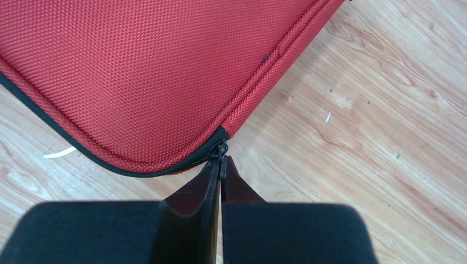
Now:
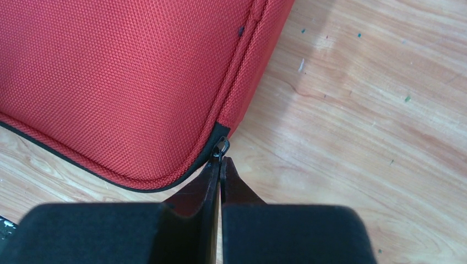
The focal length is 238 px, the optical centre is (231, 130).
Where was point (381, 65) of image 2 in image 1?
[382, 128]
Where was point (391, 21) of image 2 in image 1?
[388, 97]
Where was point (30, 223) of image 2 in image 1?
on the gripper
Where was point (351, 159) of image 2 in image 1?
[360, 202]
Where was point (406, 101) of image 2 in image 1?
[397, 158]
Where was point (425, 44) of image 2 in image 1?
[408, 118]
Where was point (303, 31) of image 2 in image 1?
[331, 90]
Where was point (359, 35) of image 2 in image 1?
[368, 102]
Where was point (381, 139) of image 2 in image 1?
[381, 186]
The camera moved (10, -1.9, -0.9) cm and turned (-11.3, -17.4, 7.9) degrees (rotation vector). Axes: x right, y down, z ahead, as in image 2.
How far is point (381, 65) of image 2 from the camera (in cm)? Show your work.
In image 1: (382, 128)
Lens distortion: small
With the camera's turn undone = (382, 128) rotated by (11.3, 17.4, -7.9) degrees = (515, 37)
Shift in x = 515 - 381 = 134 px
Pixels from centre = 515 - 231 = 284 px
Depth = (focal length * move right - pixels from centre * move ahead) / shift = (238 * 10 - 284 * (-0.9)) / 134 = (2380 - (-255.6)) / 134 = 2635.6 / 134 = 19.7 cm
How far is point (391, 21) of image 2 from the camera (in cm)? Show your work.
In image 1: (388, 97)
Lens distortion: small
With the camera's turn undone = (388, 97) rotated by (11.3, 17.4, -7.9) degrees = (528, -10)
Shift in x = 528 - 391 = 137 px
Pixels from centre = 528 - 231 = 297 px
Depth = (focal length * move right - pixels from centre * move ahead) / shift = (238 * 10 - 297 * (-0.9)) / 137 = (2380 - (-267.3)) / 137 = 2647.3 / 137 = 19.3 cm
